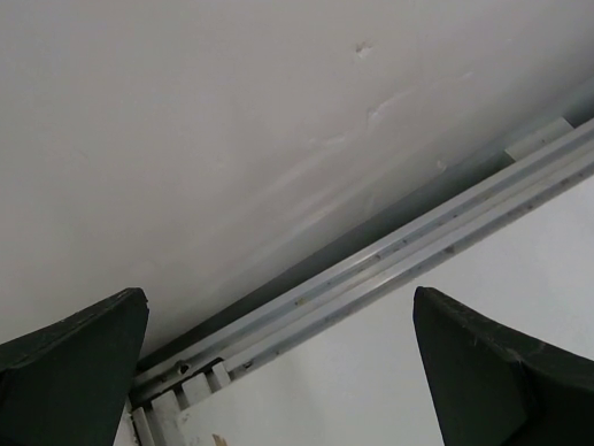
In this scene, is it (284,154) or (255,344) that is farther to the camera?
(255,344)

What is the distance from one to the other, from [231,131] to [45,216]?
0.112 m

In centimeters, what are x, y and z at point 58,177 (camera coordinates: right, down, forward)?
(-12.1, -2.3, 22.6)

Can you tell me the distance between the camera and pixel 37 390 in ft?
0.285

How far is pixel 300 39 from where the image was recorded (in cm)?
24.0

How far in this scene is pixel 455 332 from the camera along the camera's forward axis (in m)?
0.109

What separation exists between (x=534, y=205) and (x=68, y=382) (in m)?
0.385

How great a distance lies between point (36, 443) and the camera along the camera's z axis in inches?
3.38

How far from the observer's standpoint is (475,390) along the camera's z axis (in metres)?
0.097

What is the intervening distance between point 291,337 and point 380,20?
244 mm

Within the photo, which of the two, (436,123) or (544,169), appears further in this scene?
(544,169)

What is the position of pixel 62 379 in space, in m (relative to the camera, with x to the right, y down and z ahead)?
(-0.052, 0.035, 0.096)

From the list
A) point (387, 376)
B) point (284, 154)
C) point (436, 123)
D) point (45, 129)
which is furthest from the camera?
point (436, 123)

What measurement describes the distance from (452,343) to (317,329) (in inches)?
10.33

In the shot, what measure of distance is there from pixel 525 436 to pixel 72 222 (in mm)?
247

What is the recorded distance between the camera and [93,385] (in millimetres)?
111

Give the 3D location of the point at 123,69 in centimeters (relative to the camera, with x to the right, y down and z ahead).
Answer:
(-7.7, -6.8, 20.1)

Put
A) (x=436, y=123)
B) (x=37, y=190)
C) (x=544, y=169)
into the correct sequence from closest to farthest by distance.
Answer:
(x=37, y=190) → (x=436, y=123) → (x=544, y=169)

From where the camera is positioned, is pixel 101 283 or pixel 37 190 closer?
pixel 37 190

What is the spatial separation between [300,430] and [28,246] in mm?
221

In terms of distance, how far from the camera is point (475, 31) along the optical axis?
0.313 metres

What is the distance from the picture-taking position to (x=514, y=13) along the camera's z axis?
1.054ft

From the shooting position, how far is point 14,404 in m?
0.080
